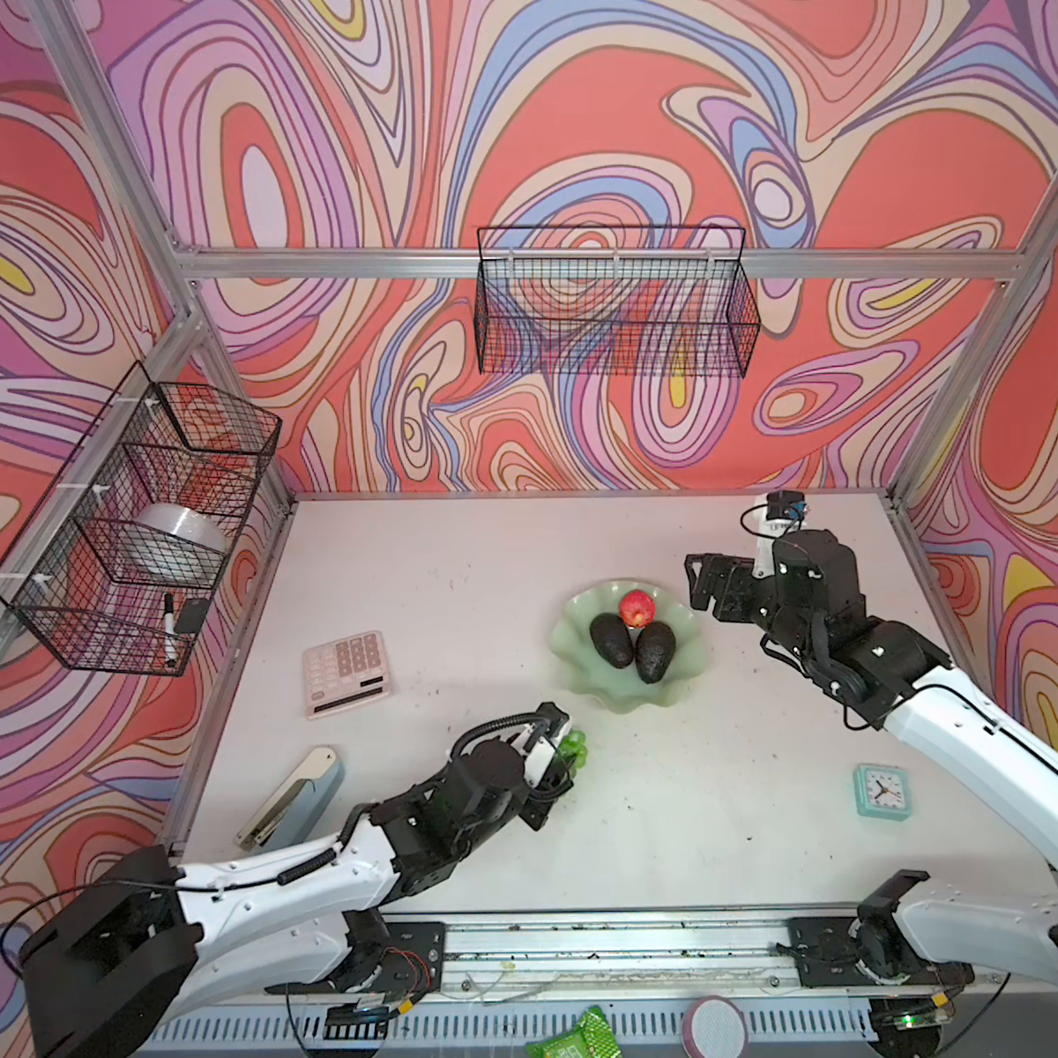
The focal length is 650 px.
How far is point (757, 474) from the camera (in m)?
1.262
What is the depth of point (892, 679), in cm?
52.4
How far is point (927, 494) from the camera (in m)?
1.213
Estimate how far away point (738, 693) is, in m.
0.977
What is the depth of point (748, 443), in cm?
120.2
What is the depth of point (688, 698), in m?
0.974
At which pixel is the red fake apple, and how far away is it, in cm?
(637, 609), 98.3 cm
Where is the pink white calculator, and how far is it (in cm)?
(358, 672), 96.9 cm
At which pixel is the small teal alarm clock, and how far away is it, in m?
(882, 791), 0.857 m
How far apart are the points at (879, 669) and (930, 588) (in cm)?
75.3
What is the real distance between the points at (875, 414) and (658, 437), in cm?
39.0
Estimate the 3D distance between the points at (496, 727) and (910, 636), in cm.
37.1
